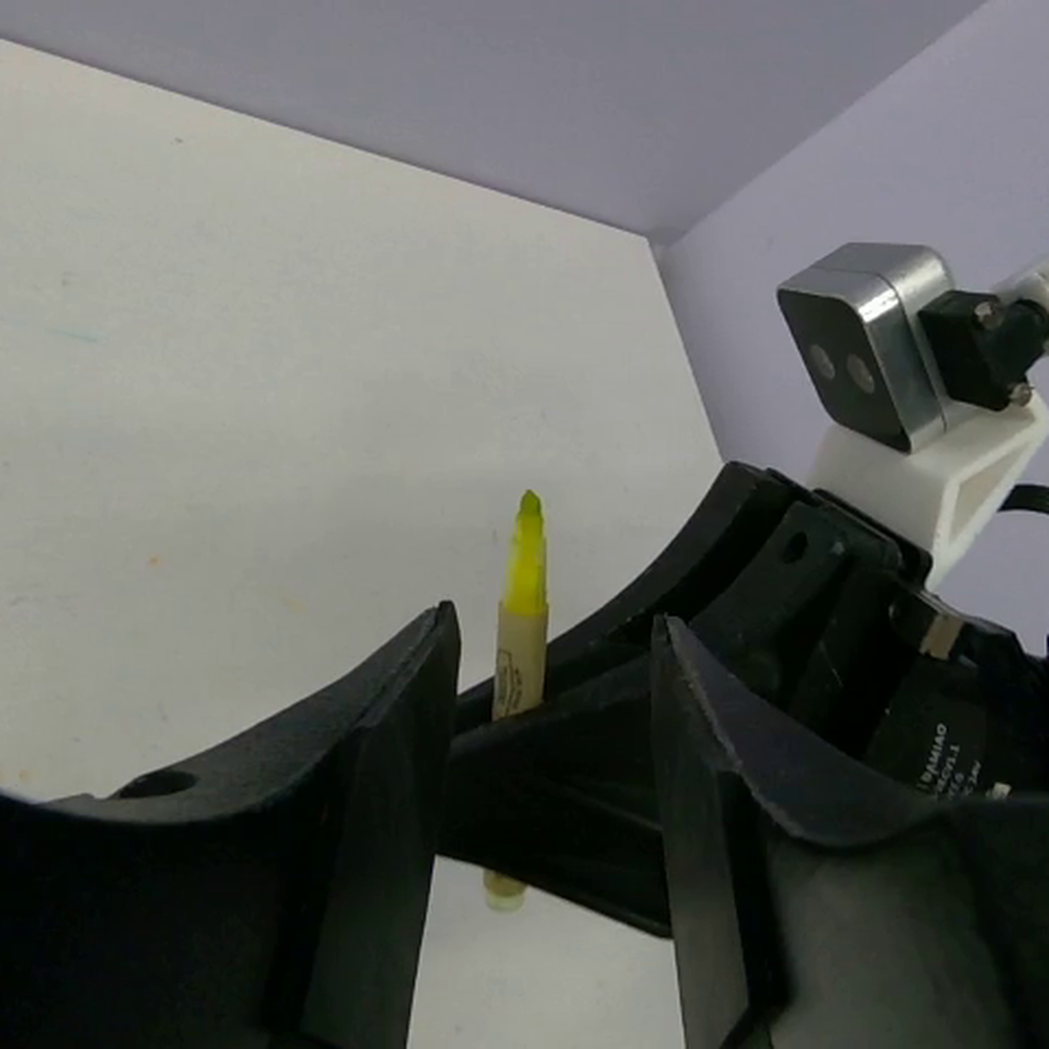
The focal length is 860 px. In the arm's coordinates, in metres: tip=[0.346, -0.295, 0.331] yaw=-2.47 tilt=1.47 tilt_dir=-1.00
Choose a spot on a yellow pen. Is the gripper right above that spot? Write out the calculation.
Yellow pen: at (521, 634)
Where the gripper would land: (56, 860)
Gap right in the picture ≈ 0.016 m
Gap up in the picture ≈ 0.014 m
Picture right, in the arm's axes = (cos(yaw), sin(yaw)) = (cos(-2.47), sin(-2.47)) = (-0.783, -0.622)
Picture up, in the arm's axes = (-sin(yaw), cos(yaw)) = (0.622, -0.783)
Move = gap right × picture right + gap up × picture up = 0.016 × (-0.783, -0.622) + 0.014 × (0.622, -0.783) = (-0.004, -0.021) m
New position = tip + move = (0.346, -0.295) + (-0.004, -0.021) = (0.342, -0.316) m
Length of the move = √((-0.004)² + (-0.021)²) = 0.021 m
Lined up (within 0.02 m)? 0.021 ≥ 0.02, so no
